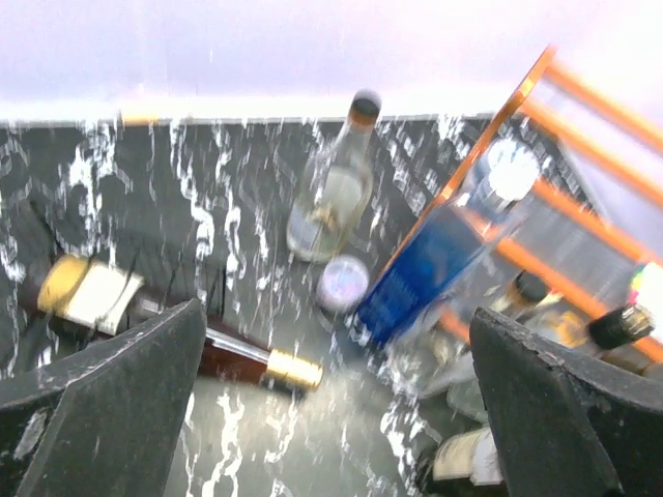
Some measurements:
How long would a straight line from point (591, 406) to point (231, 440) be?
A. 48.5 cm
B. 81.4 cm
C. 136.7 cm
A
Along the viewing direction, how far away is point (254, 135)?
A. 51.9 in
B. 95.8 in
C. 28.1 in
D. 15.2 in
C
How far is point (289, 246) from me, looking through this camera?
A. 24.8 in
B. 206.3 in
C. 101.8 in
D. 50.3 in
A
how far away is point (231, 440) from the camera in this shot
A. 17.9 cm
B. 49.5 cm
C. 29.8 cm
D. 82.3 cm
B
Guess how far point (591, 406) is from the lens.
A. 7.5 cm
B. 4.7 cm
A
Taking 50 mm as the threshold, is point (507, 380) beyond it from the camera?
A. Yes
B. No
A
